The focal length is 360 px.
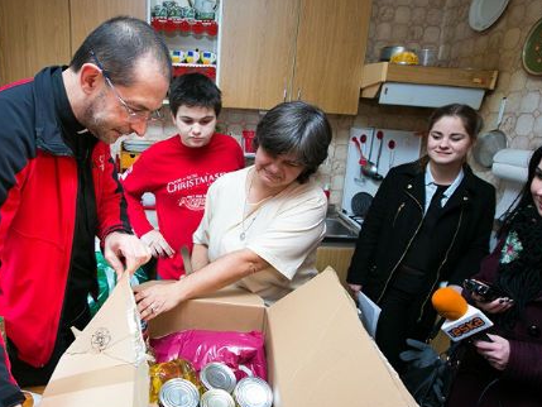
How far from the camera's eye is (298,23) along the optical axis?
221 cm

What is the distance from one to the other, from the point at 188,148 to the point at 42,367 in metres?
1.02

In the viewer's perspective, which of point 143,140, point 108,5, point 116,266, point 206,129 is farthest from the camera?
point 143,140

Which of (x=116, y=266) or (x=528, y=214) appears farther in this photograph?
(x=528, y=214)

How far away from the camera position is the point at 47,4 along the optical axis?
191 cm

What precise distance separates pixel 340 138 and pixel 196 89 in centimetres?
160

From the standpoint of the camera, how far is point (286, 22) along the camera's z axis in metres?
2.20

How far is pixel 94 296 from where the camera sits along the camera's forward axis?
976 millimetres

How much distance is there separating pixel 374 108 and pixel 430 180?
51.5 inches

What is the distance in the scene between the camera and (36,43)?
1947mm

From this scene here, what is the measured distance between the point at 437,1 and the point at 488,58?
2.17 feet

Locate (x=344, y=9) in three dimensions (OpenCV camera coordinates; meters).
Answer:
(0.42, -1.17, 2.24)

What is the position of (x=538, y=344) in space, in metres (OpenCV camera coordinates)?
(0.65, 0.35, 0.96)

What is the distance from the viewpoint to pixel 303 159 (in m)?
1.03

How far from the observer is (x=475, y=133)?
153 cm

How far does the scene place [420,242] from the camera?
5.21 ft

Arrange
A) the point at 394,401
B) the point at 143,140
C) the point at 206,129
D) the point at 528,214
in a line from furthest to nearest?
the point at 143,140 > the point at 206,129 > the point at 528,214 > the point at 394,401

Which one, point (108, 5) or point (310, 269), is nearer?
point (310, 269)

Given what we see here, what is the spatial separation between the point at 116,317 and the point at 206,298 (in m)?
0.39

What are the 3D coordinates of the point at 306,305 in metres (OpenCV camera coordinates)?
(0.08, 0.25, 0.88)

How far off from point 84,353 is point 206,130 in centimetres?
109

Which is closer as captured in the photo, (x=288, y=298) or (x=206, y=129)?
(x=288, y=298)

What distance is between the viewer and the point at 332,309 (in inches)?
32.0
